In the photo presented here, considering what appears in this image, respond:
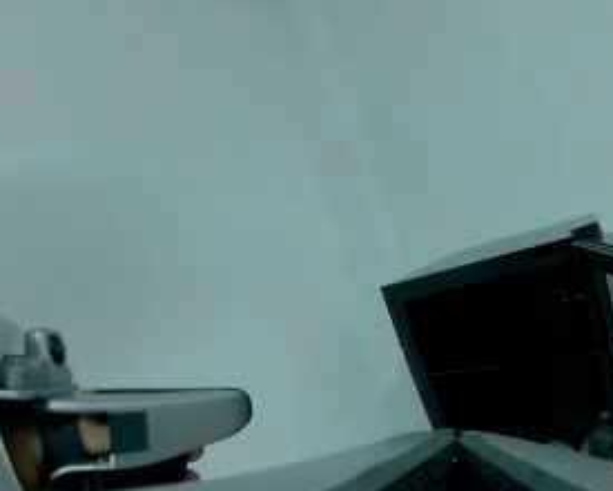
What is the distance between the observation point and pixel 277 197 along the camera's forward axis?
3.166ft

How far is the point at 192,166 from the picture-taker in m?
0.836

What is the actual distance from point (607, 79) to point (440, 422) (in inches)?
32.40

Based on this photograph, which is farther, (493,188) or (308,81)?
(308,81)

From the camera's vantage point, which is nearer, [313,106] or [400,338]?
[400,338]

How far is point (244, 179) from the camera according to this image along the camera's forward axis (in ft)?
3.004

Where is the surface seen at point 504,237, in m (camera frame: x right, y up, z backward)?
(0.468, 0.026, -0.714)

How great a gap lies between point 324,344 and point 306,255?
0.810 feet

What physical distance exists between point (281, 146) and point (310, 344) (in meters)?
0.563

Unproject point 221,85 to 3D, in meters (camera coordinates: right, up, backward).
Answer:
(-0.249, 0.423, -0.942)

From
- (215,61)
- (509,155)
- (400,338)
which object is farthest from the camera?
(215,61)

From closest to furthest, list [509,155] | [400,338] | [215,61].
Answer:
1. [400,338]
2. [509,155]
3. [215,61]

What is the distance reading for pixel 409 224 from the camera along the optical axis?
90.2 cm

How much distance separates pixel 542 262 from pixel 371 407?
72.4 centimetres

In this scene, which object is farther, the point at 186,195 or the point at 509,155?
the point at 186,195

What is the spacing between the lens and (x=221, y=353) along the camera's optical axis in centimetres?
75.3

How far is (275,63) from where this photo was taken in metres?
1.090

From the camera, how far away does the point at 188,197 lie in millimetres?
810

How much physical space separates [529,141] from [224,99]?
0.792 metres

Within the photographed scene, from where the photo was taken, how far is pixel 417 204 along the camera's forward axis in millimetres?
873

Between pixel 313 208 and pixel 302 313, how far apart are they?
313mm

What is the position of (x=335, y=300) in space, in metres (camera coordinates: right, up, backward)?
(0.078, -0.156, -0.981)

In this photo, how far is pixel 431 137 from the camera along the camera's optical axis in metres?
0.818
